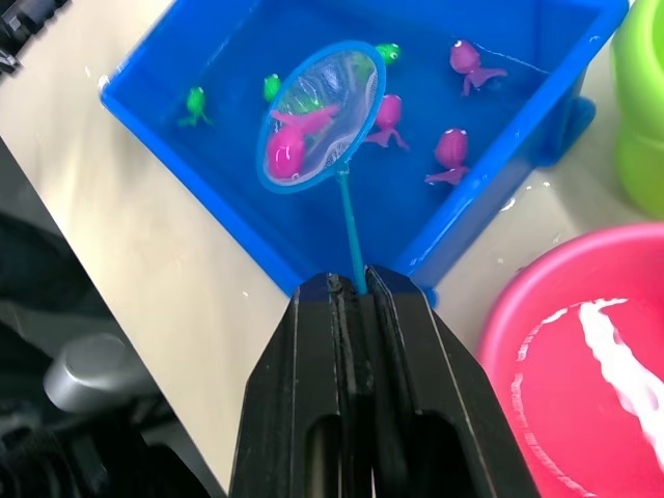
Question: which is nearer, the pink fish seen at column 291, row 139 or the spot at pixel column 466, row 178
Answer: The spot at pixel column 466, row 178

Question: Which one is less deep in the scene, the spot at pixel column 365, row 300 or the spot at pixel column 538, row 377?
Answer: The spot at pixel column 365, row 300

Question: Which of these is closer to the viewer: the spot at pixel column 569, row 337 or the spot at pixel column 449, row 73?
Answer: The spot at pixel column 569, row 337

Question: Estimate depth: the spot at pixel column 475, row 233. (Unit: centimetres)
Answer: ~22.7 cm

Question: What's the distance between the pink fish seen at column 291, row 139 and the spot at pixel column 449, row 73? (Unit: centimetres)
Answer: ~11.8 cm

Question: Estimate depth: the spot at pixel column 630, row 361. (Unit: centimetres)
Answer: ~18.1 cm

